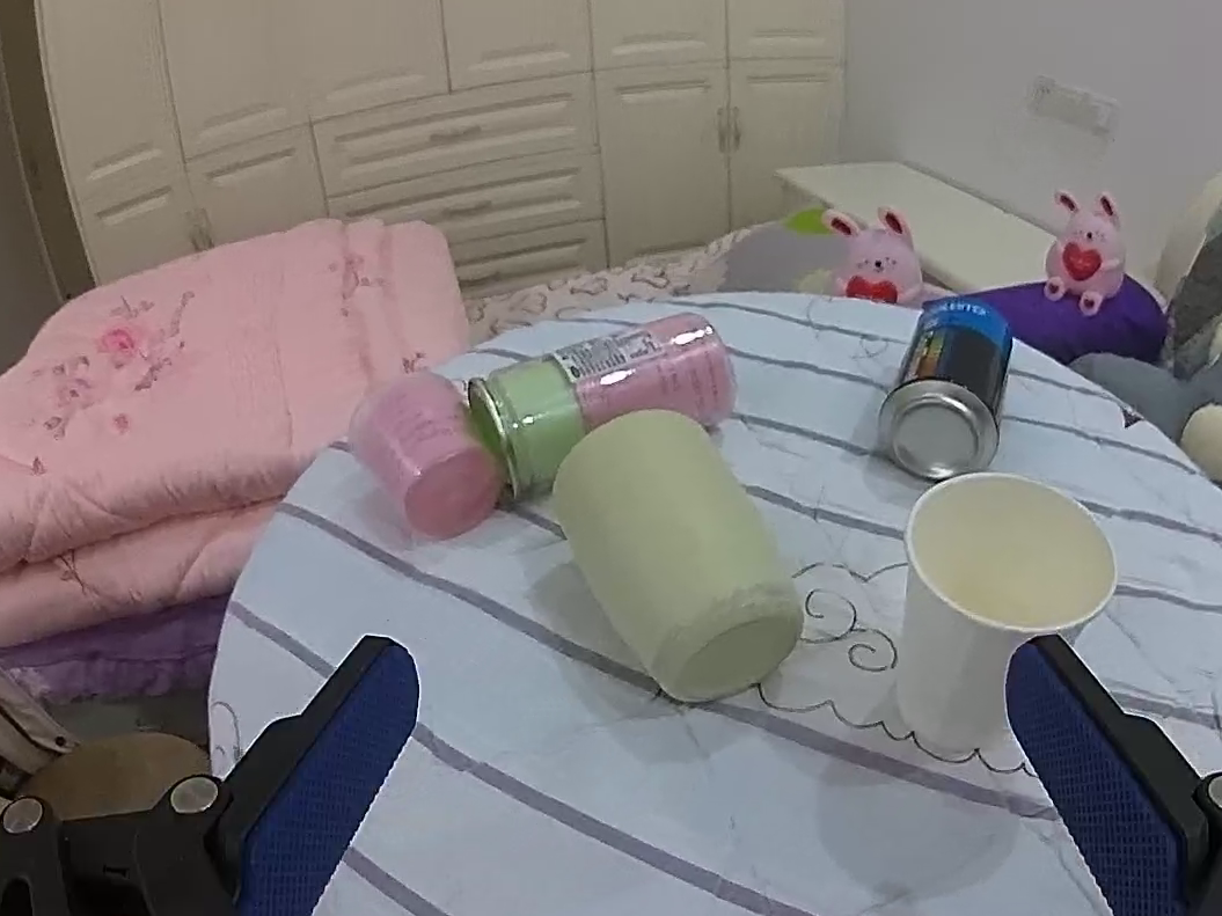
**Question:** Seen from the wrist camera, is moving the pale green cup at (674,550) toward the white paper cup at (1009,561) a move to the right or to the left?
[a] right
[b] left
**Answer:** a

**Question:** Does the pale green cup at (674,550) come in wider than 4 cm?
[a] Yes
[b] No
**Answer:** a

